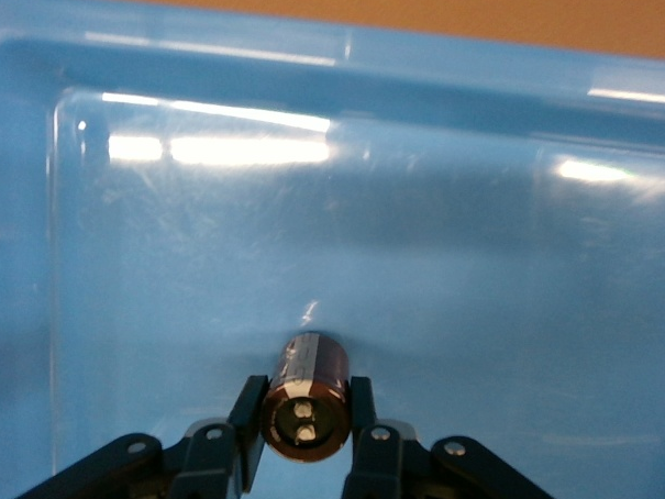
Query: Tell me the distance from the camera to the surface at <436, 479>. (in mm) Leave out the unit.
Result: 105
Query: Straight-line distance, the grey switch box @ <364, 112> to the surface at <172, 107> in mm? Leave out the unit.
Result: Not in frame
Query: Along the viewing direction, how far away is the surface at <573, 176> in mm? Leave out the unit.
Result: 165
